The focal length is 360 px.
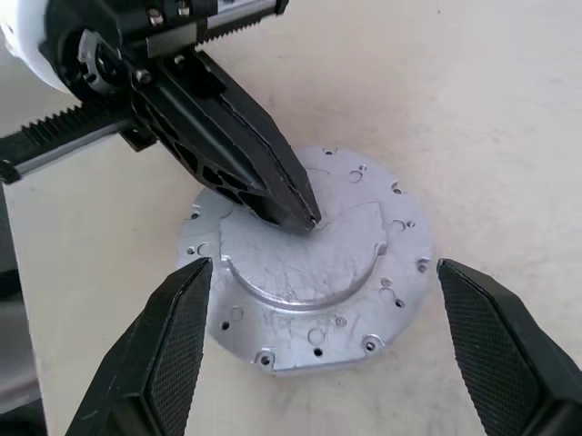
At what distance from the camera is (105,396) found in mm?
57

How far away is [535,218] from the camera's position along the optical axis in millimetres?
168

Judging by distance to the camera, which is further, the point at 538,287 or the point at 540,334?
the point at 538,287

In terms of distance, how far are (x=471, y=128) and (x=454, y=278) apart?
0.450 ft

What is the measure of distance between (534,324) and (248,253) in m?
0.082

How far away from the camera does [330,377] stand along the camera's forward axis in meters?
0.136

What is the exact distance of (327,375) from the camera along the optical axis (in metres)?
0.137

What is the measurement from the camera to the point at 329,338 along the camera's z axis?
112 millimetres

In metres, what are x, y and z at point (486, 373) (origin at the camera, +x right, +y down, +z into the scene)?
(0.043, 0.035, 0.076)

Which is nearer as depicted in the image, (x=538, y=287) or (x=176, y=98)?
(x=176, y=98)

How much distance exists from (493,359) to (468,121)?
163 millimetres

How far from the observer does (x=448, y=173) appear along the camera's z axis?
184mm

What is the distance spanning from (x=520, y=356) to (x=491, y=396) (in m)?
0.014

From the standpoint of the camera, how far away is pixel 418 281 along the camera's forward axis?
0.399 feet

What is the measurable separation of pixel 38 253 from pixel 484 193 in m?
0.221

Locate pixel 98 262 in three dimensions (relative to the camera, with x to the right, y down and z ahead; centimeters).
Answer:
(-8.9, 2.3, 16.8)

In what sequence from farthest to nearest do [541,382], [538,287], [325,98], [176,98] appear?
[325,98] > [538,287] > [176,98] > [541,382]

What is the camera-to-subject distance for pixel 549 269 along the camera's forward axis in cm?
15.5

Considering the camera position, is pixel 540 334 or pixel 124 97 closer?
pixel 540 334

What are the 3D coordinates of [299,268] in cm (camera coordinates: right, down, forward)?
(0.5, 1.8, 12.0)

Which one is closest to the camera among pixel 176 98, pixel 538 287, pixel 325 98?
pixel 176 98

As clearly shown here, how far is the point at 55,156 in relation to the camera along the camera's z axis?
11.2 cm
